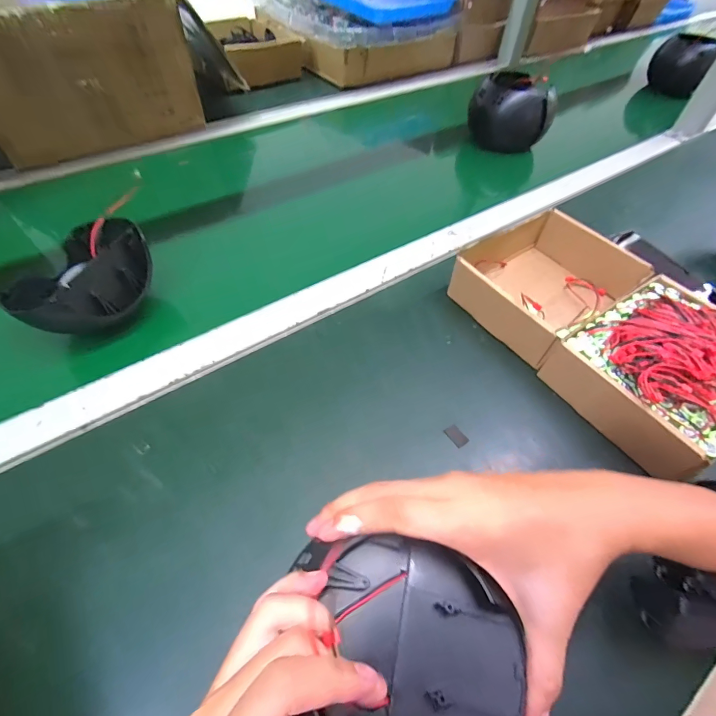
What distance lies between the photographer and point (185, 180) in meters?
0.760

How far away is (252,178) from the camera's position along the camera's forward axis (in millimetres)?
824

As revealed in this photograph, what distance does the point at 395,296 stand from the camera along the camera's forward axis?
42.9 centimetres

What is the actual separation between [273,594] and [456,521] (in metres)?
0.093

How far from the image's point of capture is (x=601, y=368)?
31.9cm

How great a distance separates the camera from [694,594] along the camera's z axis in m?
0.217

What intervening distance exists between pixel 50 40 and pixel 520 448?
2.425ft

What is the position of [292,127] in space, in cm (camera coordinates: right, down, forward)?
(-14.0, -48.9, 80.2)

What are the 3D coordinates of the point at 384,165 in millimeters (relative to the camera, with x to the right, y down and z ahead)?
(62, -448, 881)

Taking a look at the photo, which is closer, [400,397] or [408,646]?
[408,646]

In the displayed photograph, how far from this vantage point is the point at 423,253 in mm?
474

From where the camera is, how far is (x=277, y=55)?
2.540 ft

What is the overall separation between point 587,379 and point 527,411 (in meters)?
0.057

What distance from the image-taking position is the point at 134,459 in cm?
31.1

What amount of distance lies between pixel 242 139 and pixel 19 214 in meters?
0.414

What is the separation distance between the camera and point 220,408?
34.1cm

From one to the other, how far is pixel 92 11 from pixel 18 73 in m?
0.124

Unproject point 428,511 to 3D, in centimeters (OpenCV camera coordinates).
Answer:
(3.6, 7.8, 19.2)

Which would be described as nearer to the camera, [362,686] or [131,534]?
[362,686]

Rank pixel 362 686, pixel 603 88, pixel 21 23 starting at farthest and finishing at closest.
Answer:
pixel 603 88 → pixel 21 23 → pixel 362 686

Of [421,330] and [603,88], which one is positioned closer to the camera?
[421,330]

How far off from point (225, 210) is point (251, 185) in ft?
0.262

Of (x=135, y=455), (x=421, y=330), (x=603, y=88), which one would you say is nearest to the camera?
(x=135, y=455)
